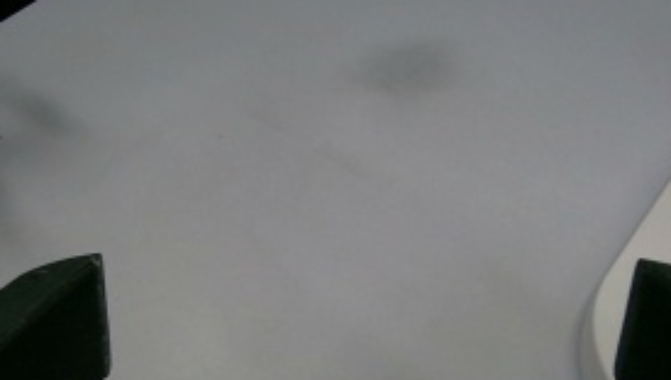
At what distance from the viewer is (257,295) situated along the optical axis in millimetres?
261

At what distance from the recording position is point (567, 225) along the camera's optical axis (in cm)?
25.1

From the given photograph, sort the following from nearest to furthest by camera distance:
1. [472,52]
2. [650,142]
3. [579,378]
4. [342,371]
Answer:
[579,378] < [342,371] < [650,142] < [472,52]

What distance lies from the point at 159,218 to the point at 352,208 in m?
0.117

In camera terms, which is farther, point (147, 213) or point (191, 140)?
point (191, 140)

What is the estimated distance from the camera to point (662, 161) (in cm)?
26.2

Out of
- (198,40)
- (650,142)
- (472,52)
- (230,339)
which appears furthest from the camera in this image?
(198,40)

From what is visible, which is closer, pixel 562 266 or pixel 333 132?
pixel 562 266

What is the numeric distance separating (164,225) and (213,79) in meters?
0.129

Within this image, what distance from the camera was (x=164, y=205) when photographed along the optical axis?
0.314 meters

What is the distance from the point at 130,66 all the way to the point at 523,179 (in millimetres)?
311

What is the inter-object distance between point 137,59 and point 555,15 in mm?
306

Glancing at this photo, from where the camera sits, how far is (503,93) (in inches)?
12.35

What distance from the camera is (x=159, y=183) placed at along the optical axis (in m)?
0.328

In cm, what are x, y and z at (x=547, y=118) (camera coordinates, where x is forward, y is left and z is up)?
(29.5, -11.4, 3.8)

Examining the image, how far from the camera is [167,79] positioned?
39.8cm

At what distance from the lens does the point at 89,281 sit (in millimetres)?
81

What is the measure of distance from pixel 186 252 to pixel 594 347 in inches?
7.95

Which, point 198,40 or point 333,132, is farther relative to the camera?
point 198,40

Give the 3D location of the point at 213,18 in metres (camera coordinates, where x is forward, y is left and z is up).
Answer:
(0.438, 0.100, 0.139)

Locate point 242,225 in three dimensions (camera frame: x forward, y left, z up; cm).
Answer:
(29.2, 5.2, -2.0)

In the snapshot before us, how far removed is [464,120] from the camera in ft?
1.007

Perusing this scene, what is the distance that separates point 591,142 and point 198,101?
0.248 meters
